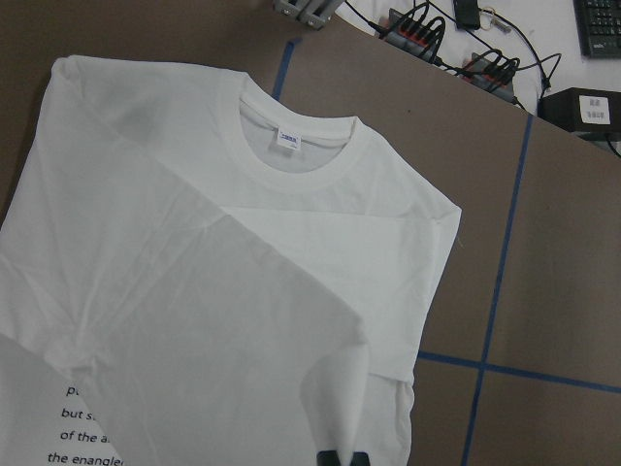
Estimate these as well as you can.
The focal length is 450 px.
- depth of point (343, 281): 56.5 cm
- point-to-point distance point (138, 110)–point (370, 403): 44.2 cm
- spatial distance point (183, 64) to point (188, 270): 23.9 cm
